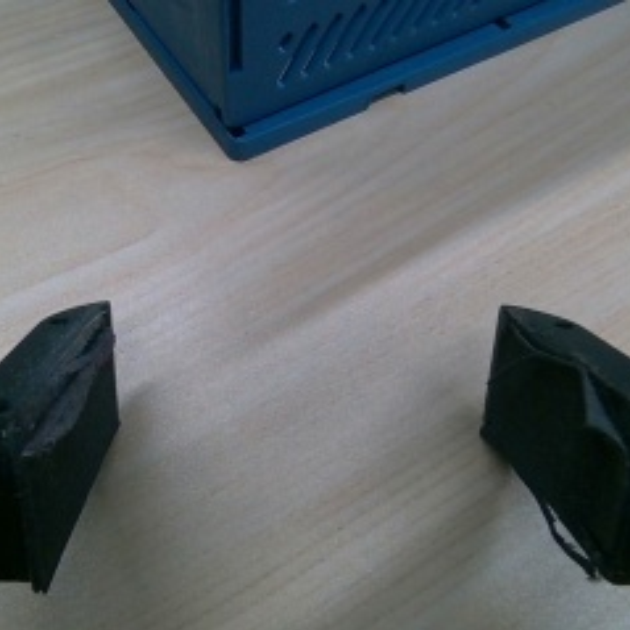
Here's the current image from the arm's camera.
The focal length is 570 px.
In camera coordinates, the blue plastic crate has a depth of 0.125 meters.
